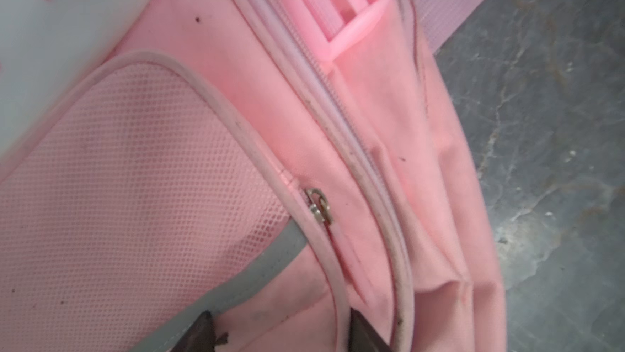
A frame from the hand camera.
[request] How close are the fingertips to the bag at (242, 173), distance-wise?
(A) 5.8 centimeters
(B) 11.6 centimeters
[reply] (A) 5.8 centimeters
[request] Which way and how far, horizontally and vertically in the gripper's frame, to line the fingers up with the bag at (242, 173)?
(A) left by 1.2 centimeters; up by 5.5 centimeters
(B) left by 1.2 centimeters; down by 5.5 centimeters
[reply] (A) left by 1.2 centimeters; up by 5.5 centimeters
